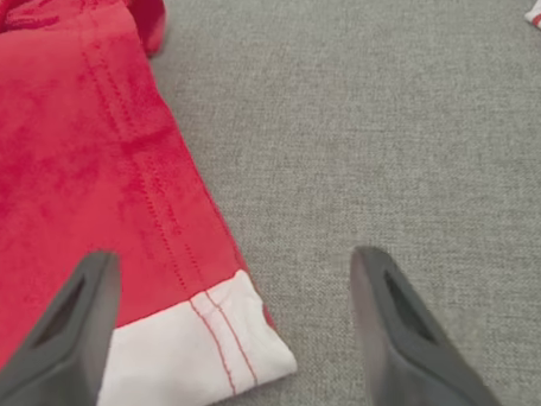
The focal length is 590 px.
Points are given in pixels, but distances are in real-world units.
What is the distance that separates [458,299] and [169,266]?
0.083m

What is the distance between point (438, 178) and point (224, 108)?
8.7 centimetres

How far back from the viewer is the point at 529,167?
191mm

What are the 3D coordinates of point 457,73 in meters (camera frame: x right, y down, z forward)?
(0.072, -0.050, 0.230)

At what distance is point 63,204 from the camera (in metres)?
0.180

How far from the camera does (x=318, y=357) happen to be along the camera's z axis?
0.153 m

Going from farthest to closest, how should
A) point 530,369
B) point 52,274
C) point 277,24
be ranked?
point 277,24
point 52,274
point 530,369

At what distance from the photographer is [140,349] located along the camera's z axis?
153 mm

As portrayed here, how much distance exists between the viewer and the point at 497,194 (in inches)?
7.26

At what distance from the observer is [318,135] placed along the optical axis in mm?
213

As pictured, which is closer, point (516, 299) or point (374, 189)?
point (516, 299)

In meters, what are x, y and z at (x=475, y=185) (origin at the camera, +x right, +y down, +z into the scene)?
(0.065, -0.005, 0.188)

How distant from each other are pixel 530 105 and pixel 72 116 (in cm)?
15.8

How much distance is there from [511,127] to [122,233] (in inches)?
5.35

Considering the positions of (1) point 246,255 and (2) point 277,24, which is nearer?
(1) point 246,255

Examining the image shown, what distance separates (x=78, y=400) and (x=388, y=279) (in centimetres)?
5.5

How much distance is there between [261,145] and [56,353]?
0.138 metres

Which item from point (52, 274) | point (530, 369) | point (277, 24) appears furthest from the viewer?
point (277, 24)

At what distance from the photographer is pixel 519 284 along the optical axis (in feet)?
0.531

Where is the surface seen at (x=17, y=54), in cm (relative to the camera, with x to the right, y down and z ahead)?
(-8.4, -4.9, 19.3)

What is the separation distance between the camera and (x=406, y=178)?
0.635ft

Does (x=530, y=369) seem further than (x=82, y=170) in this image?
No

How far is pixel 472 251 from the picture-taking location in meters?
0.171
